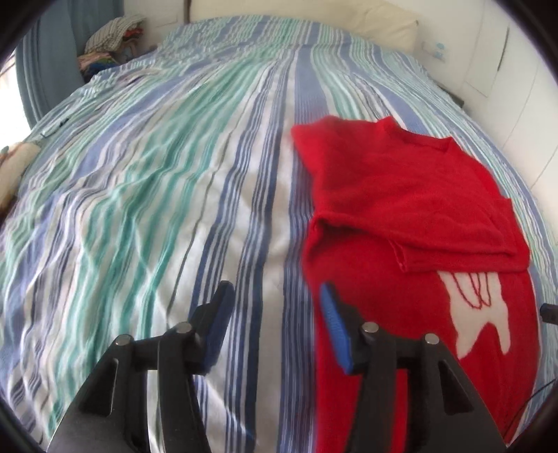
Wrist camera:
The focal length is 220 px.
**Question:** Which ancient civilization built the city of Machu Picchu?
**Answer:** The Inca built Machu Picchu in the 15th century.

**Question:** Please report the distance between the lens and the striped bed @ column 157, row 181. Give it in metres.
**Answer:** 0.181 m

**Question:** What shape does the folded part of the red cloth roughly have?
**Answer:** Roughly a rectangle

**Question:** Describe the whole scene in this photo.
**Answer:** A red garment lies partly folded on a bed covered with striped fabric in white, green, blue and purple tones. Black gripper fingers reach in from the bottom edge. Pale surfaces and a few other items are visible near the far edges.

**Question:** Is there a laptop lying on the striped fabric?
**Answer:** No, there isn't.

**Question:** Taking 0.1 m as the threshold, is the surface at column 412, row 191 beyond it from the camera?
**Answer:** yes

